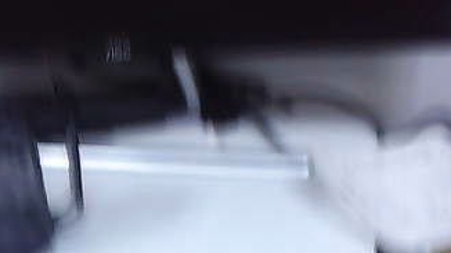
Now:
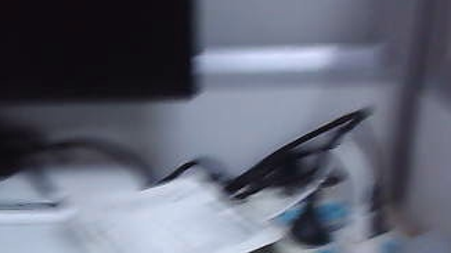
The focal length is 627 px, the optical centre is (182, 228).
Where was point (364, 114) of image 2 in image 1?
out of view
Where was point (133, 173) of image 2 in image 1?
[369, 130]
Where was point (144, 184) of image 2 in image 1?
[381, 142]
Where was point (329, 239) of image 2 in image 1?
out of view
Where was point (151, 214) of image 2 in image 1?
[399, 174]
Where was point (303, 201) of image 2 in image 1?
out of view
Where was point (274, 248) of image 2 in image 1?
out of view
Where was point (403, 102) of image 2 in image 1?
out of view
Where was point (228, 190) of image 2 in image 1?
out of view
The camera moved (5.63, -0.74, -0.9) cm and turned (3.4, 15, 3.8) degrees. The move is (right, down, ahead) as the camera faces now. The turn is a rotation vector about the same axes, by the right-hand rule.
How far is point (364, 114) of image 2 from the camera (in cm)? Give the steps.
Match in image 1: out of view, so can't triangulate
Depth by eye ≈ 61.5 cm
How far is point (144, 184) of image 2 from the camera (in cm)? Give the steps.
Match in image 1: (381, 142)
Lens distortion: small
Corrected for the turn = (381, 142) rotated by (-3.4, -15, -3.8) degrees = (205, 176)
Disparity in x = 205 − 144 = 61 px
Pixels from centre = 205 − 182 = 23 px
Depth = (focal length × move right − pixels from centre × move ahead) ÷ disparity = (627 × 5.63 − 23 × (-0.9)) ÷ 61 = (3530.01 − (-20.7)) ÷ 61 = 3550.71 ÷ 61 = 58.2 cm
